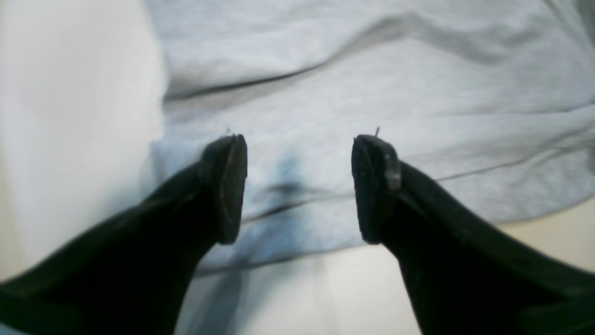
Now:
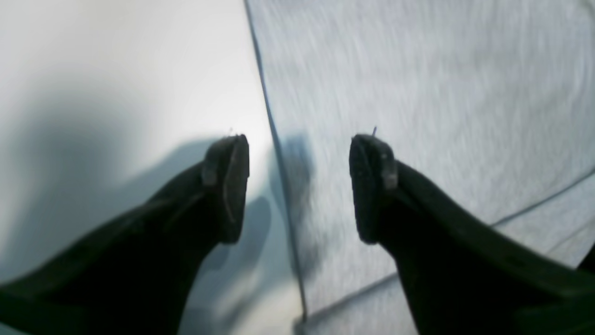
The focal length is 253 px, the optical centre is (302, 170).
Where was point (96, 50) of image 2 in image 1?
[135, 180]
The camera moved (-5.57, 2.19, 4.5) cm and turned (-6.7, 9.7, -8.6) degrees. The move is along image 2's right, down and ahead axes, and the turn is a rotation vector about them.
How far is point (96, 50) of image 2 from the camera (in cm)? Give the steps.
In image 1: (135, 180)
Lens distortion: small
Without the rotation = (135, 180) rotated by (6.7, -9.7, 8.6) degrees = (66, 117)
Disparity in y = 117 − 50 = 67 px
Pixels from centre = 117 − 170 = -53 px
Depth = (focal length × move down − pixels from centre × move ahead) ÷ disparity = (253 × 2.19 − (-53) × 4.5) ÷ 67 = (554.07 − (-238.5)) ÷ 67 = 792.57 ÷ 67 = 11.8 cm
